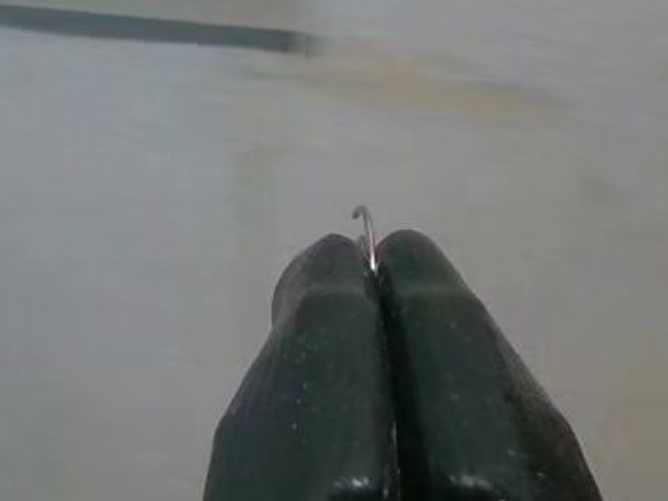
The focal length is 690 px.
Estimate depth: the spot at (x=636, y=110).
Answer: About 0.292 meters.
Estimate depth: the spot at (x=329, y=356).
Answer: About 0.067 meters.
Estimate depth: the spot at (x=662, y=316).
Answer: About 0.345 meters.
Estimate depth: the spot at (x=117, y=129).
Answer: About 0.353 meters.
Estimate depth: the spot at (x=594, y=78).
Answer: About 0.288 meters.
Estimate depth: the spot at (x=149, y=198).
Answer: About 0.374 meters.
